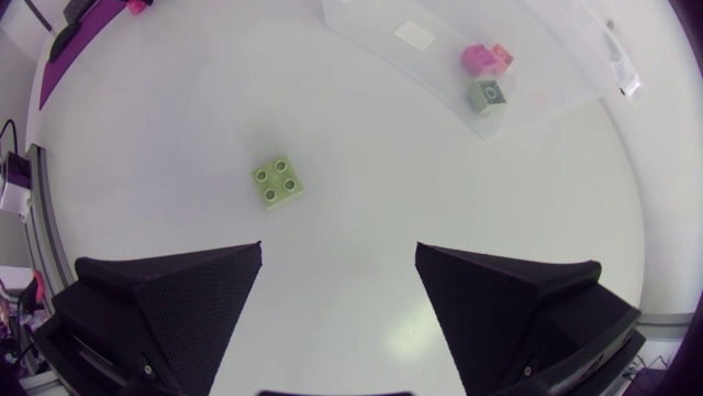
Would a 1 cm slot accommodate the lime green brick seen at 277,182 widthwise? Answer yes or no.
No
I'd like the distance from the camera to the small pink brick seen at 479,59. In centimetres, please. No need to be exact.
22 cm
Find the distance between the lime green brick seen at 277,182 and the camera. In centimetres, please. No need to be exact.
18 cm
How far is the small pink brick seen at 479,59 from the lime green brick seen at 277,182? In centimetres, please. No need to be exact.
25 cm
